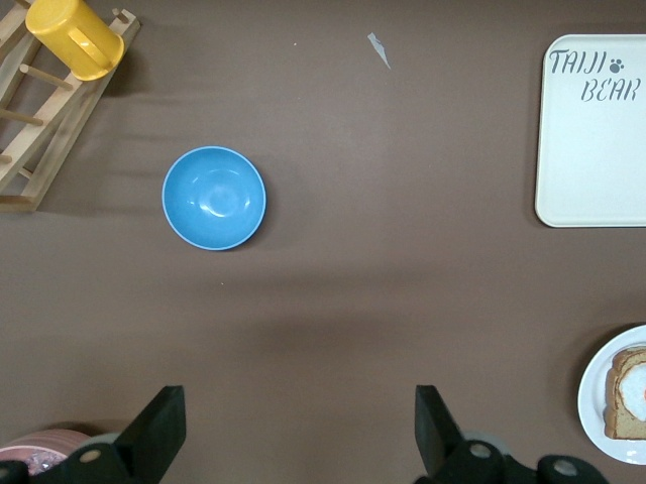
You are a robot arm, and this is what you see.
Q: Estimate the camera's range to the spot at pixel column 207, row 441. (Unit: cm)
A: 60.7
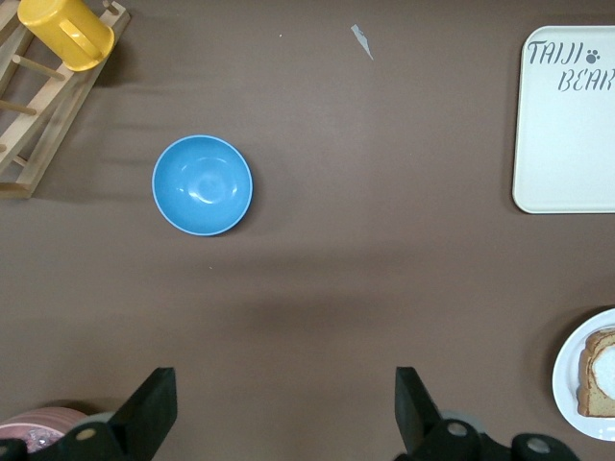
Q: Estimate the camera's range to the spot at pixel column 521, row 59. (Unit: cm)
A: 53.7
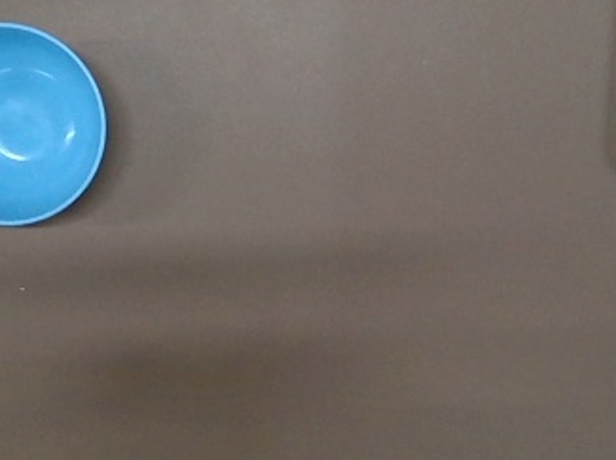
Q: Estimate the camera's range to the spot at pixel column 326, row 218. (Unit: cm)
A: 56.4
